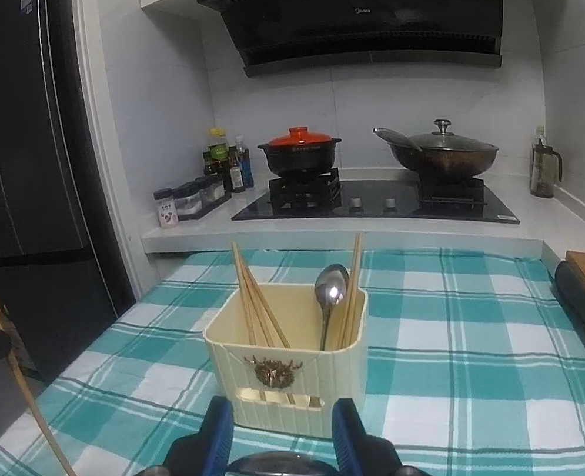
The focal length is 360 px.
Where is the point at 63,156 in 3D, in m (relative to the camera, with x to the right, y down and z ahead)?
(-0.637, -0.265, 0.865)

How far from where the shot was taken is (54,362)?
51.46 inches

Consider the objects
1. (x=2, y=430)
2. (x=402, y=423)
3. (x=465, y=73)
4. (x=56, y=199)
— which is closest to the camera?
(x=402, y=423)

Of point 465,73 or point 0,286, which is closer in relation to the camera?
point 465,73

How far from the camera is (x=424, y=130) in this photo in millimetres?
1184

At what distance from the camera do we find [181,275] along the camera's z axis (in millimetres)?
803

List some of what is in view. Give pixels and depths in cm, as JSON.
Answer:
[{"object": "dark fridge", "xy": [16, 168], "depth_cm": 95.3}, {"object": "cream utensil holder", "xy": [287, 368], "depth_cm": 31.5}, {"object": "metal spoon", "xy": [280, 471], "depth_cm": 10.2}]

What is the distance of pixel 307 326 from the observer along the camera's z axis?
43.4 cm

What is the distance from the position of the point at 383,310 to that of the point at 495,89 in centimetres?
98.3

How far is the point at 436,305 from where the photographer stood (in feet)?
1.855

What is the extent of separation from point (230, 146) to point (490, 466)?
1.338m

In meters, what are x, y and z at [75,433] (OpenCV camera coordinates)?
(-0.292, 0.245, 0.365)

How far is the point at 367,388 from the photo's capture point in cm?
40.9

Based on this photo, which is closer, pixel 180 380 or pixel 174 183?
pixel 180 380

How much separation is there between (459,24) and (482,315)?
0.896 meters

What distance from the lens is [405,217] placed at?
835 mm

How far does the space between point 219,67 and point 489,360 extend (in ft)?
4.353

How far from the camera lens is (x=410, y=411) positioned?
1.191ft
